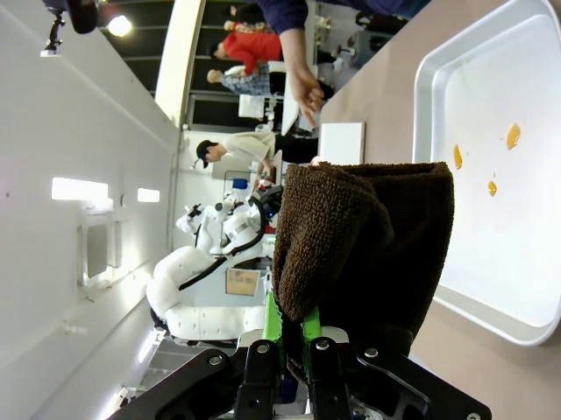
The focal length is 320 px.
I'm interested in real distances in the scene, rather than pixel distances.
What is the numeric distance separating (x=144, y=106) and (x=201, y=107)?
2533mm

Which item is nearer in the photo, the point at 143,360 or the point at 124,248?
the point at 124,248

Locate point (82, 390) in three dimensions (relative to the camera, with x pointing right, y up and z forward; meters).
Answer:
(-1.901, -1.677, 2.331)

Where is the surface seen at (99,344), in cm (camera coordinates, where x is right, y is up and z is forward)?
(-193.9, -137.1, 285.8)

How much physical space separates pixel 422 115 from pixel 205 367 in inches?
19.10

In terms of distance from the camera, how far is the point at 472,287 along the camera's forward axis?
13.61 inches

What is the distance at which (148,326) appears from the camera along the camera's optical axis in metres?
4.64

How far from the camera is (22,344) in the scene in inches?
61.57

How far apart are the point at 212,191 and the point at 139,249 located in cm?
233.7

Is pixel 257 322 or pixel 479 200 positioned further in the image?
pixel 257 322

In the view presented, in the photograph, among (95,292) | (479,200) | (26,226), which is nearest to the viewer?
(479,200)

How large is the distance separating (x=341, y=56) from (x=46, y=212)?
101.91 inches

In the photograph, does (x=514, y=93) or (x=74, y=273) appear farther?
(x=74, y=273)

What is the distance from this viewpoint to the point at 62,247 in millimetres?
2244

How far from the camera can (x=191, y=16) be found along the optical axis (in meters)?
5.49

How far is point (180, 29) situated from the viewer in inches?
218.00

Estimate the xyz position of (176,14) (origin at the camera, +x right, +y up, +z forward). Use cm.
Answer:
(-213.6, 414.7, 542.1)

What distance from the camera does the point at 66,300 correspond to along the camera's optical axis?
7.449 feet

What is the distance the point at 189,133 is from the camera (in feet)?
20.84

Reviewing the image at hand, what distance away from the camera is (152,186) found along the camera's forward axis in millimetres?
4801

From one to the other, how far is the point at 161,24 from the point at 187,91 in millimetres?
1566

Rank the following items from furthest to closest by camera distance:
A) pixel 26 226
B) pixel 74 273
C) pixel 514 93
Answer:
pixel 74 273 > pixel 26 226 > pixel 514 93

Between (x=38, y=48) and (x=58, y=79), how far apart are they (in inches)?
15.19
